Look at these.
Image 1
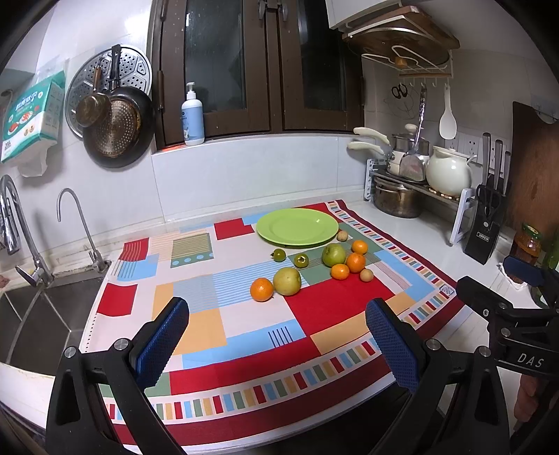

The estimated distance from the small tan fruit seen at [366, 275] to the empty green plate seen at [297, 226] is 0.26 m.
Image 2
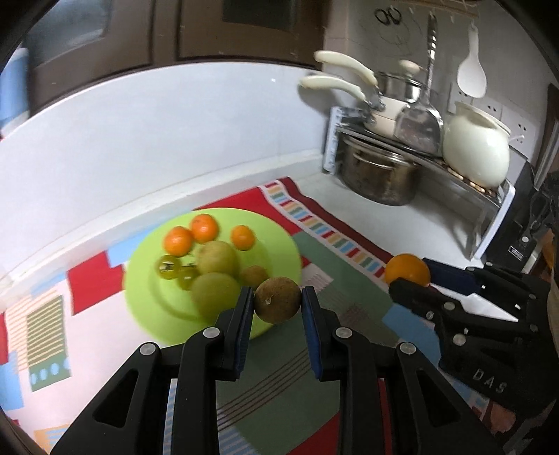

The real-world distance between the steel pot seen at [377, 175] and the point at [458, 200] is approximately 0.28 m.
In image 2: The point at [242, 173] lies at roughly 0.37 m from the camera.
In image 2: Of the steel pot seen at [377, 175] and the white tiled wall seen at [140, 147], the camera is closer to the white tiled wall.
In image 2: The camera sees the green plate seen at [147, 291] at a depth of 0.21 m.
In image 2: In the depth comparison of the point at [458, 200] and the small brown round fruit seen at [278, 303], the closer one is the small brown round fruit seen at [278, 303].
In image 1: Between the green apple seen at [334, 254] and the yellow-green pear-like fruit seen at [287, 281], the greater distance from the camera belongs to the green apple.
